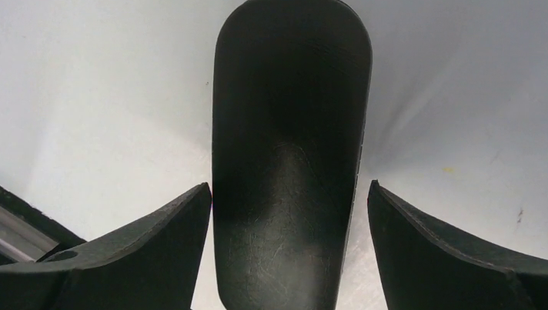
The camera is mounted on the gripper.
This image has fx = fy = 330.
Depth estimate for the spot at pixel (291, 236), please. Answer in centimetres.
14.6 cm
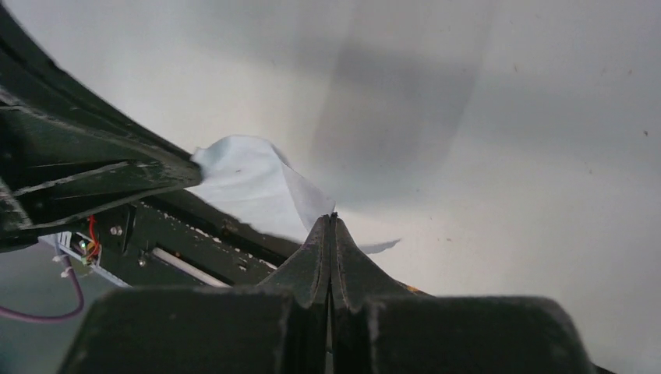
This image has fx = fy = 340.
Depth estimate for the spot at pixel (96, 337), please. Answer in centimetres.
3.0 cm
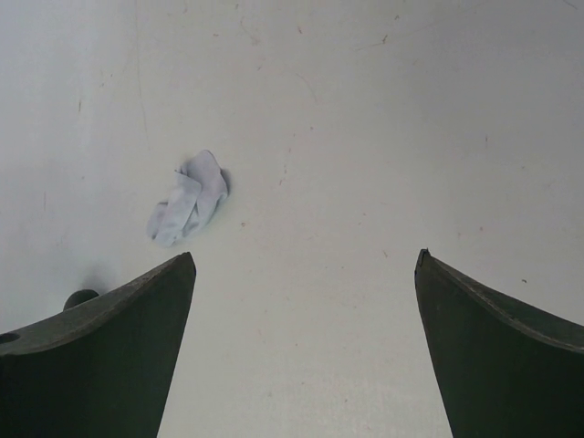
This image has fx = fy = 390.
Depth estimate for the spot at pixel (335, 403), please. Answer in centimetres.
33.0 cm
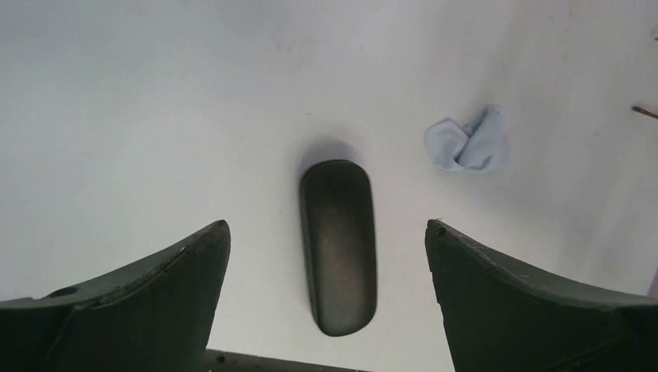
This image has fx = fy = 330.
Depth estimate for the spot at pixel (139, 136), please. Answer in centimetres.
23.2 cm
